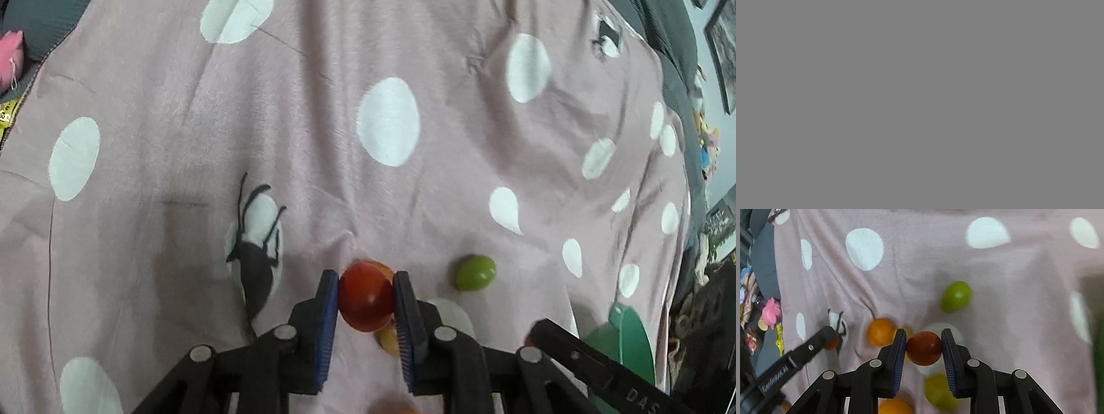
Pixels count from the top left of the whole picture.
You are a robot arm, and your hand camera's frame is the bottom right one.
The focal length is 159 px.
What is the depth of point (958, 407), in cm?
13.9
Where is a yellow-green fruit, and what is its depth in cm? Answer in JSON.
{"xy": [937, 392], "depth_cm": 13.4}
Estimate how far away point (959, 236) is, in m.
0.230
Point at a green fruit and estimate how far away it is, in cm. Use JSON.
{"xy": [956, 296], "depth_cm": 18.7}
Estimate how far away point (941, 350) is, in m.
0.115
